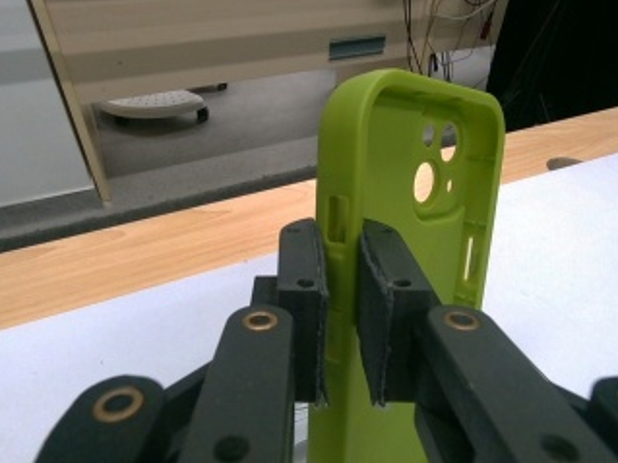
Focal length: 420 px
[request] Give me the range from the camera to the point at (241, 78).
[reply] I'd estimate 130 cm.
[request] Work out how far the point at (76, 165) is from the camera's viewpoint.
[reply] Estimated at 121 cm.
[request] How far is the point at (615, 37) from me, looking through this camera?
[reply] It's about 122 cm away.
